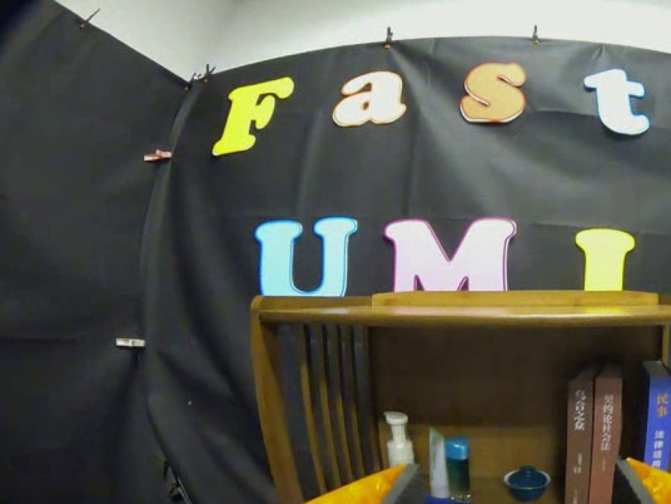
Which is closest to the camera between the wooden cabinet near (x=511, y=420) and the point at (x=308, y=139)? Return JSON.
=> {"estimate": "wooden cabinet near (x=511, y=420)"}
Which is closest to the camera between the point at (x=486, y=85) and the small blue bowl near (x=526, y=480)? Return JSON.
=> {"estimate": "small blue bowl near (x=526, y=480)"}
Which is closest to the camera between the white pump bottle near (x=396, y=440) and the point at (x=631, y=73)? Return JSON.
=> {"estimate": "white pump bottle near (x=396, y=440)"}
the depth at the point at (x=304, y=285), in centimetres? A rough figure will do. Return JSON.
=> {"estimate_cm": 116}
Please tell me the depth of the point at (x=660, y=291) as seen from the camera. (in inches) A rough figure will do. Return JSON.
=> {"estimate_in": 32}
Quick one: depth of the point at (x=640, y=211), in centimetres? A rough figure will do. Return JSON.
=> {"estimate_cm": 86}
